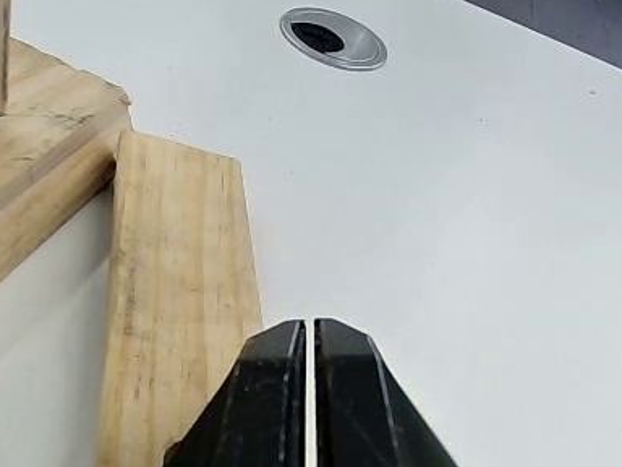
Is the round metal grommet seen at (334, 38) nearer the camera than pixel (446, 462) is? No.
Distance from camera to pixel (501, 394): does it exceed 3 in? Yes.
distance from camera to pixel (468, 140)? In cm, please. 30.4 cm.
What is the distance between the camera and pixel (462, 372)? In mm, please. 184 mm.
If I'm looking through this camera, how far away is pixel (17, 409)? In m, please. 0.132 m.
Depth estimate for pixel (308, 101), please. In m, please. 0.286 m.
